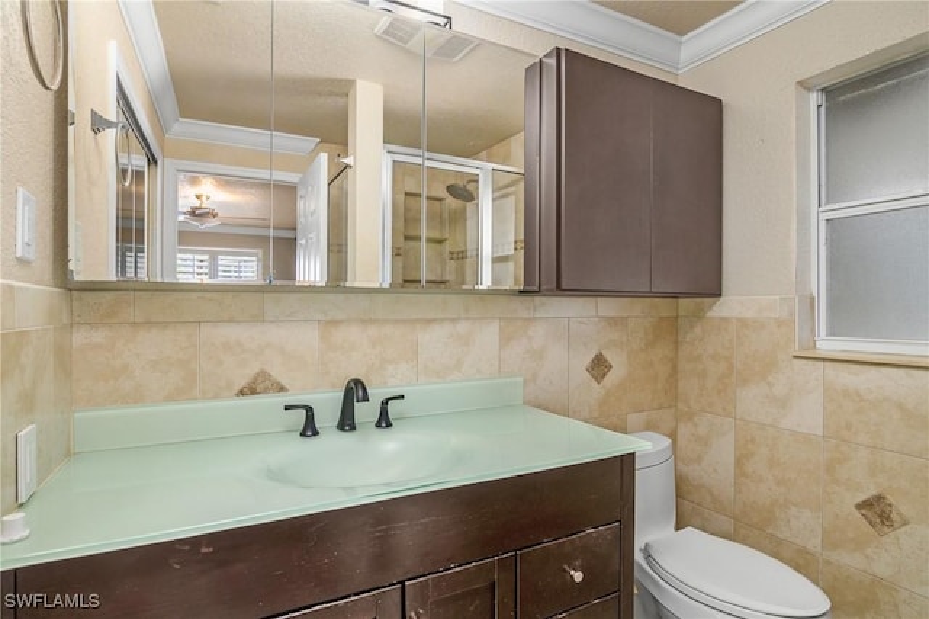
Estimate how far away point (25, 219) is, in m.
0.878
